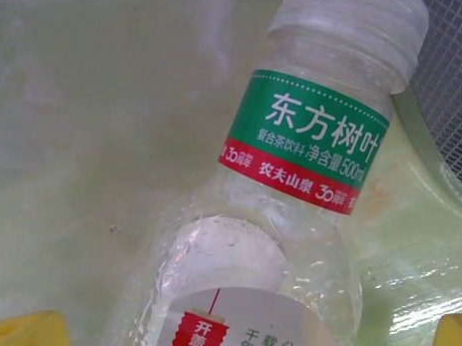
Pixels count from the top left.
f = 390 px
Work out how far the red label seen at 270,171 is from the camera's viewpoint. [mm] approximately 95 millimetres
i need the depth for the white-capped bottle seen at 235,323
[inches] approximately 3.5 inches
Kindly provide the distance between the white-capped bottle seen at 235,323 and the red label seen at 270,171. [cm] approximately 3.6 centimetres
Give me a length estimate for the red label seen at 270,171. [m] approximately 0.037 metres
